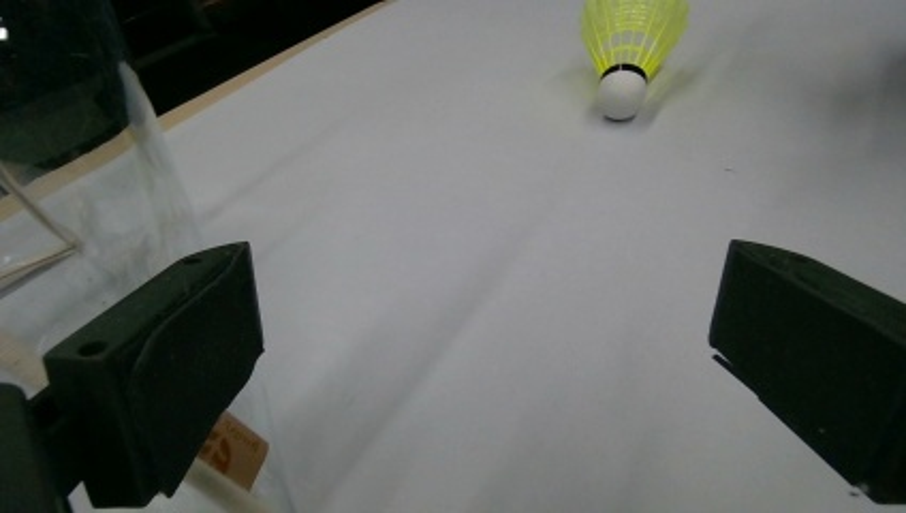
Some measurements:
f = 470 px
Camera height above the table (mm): 144
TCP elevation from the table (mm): 65
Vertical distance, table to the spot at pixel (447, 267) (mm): 0
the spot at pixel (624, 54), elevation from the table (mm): 31
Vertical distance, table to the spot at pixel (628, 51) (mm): 32
